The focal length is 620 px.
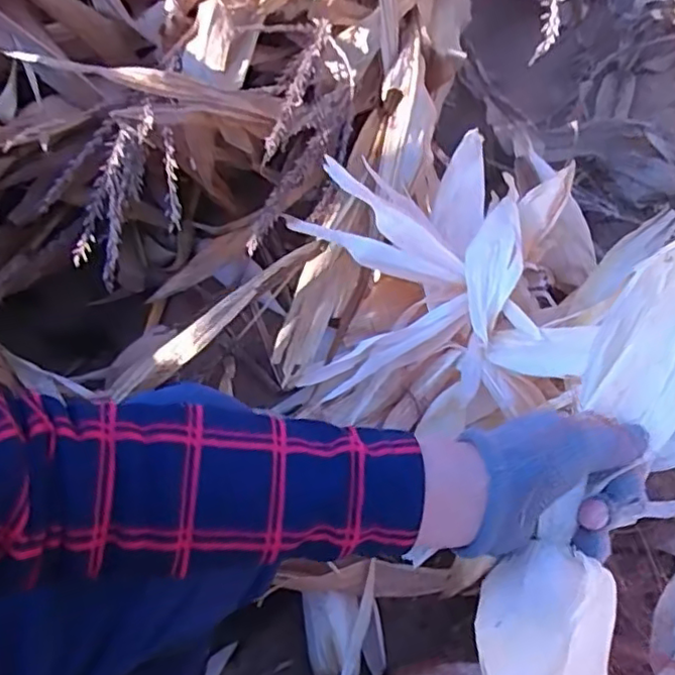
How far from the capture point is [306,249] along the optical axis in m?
0.57

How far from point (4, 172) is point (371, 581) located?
56.1 centimetres

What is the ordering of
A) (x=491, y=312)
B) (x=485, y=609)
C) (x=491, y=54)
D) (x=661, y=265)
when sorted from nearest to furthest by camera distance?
1. (x=485, y=609)
2. (x=661, y=265)
3. (x=491, y=312)
4. (x=491, y=54)

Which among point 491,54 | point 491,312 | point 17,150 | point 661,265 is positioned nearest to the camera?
point 661,265

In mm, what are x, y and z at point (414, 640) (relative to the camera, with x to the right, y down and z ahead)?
(87, 341, 675)

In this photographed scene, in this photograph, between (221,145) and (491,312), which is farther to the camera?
(221,145)

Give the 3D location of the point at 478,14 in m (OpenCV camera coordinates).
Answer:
(0.279, -0.630, 1.233)

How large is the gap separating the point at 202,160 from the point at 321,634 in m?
0.50

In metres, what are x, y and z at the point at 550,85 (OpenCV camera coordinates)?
(0.416, -0.489, 1.208)

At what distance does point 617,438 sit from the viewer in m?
0.33

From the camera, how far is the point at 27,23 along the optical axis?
2.214ft

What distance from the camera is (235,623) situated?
67.2 centimetres

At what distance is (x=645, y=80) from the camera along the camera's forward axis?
3.785 feet

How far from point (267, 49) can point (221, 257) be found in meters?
0.27

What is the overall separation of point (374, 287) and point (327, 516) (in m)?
0.43

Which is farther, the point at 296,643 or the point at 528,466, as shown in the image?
the point at 296,643

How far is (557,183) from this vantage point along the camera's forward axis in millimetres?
625

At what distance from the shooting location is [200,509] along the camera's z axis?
281mm

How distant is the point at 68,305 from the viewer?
85.6cm

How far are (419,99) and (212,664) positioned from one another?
635mm

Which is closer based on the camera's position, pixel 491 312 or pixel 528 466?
pixel 528 466

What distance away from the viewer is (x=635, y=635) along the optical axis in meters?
0.56

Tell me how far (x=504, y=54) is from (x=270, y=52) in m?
0.64
